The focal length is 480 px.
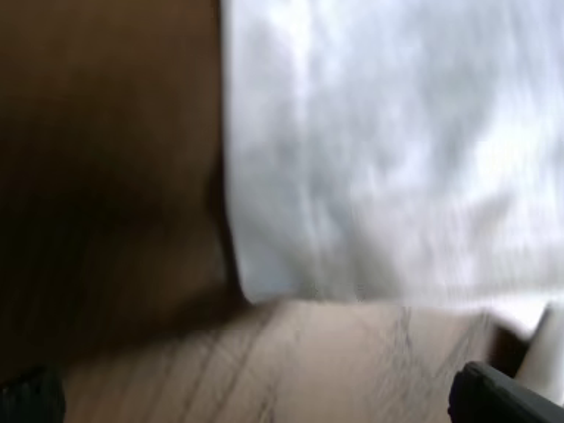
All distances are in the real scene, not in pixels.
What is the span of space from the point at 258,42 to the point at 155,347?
0.080 metres

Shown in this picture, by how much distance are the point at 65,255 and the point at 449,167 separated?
3.67 inches

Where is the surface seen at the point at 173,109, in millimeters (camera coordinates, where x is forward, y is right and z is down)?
(112, -26, -24)

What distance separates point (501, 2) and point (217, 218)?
0.084 m

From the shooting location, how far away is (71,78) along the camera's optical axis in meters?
0.105

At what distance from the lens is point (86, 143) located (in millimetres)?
108

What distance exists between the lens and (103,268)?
4.49 inches

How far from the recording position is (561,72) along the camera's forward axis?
11.2cm

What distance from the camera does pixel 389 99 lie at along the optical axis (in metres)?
0.117

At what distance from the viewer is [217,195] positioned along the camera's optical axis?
11.9 centimetres

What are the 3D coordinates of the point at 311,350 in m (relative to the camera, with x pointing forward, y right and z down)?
(0.134, 0.008, 0.039)

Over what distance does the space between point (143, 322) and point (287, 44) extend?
0.077 meters

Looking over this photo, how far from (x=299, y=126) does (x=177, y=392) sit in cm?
7.6

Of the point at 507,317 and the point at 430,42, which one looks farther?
the point at 507,317

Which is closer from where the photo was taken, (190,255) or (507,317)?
(190,255)

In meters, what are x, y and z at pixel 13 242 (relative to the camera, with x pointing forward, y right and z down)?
(0.107, -0.062, 0.007)

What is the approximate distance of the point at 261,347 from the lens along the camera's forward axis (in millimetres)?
129

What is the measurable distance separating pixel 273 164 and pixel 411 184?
0.110 ft

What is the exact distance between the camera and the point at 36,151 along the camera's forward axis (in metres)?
0.105

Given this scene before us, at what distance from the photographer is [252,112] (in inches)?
4.60

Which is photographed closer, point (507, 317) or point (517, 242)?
point (517, 242)
